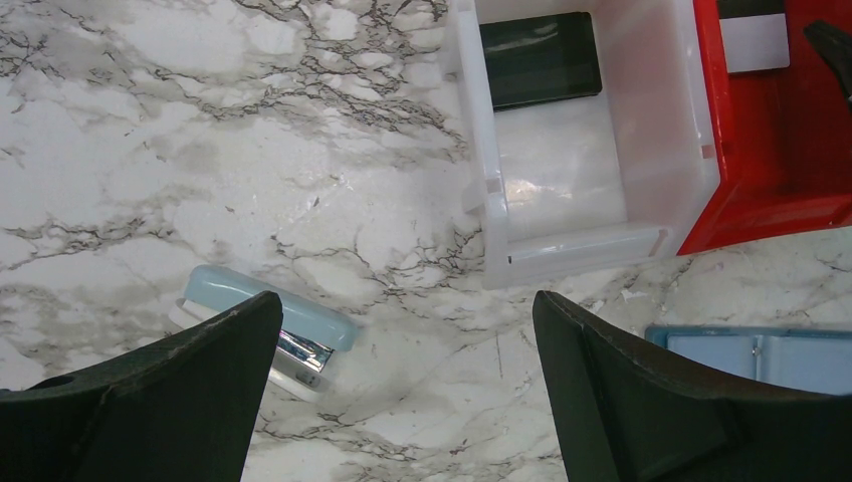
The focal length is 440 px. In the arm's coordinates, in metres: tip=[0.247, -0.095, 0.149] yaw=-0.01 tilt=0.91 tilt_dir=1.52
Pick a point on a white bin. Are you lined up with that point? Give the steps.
White bin: at (590, 191)
Where the gripper would land if it went straight down: (405, 282)
Error right in the image ~ 0.123 m
Error up in the image ~ 0.061 m
Image right, in the arm's axes = (cos(yaw), sin(yaw)) = (cos(-0.01), sin(-0.01)) = (1.000, -0.010)
Image up, in the arm's axes = (-sin(yaw), cos(yaw)) = (0.010, 1.000)
Move = error right * image right + error up * image up = 0.123 * (1.000, -0.010) + 0.061 * (0.010, 1.000) = (0.124, 0.060) m
New position = tip + move = (0.247, -0.095) + (0.124, 0.060) = (0.371, -0.035) m
Length of the move = sqrt(0.124**2 + 0.060**2) = 0.138 m
Lined up (within 0.02 m)? 0.138 >= 0.02, so no
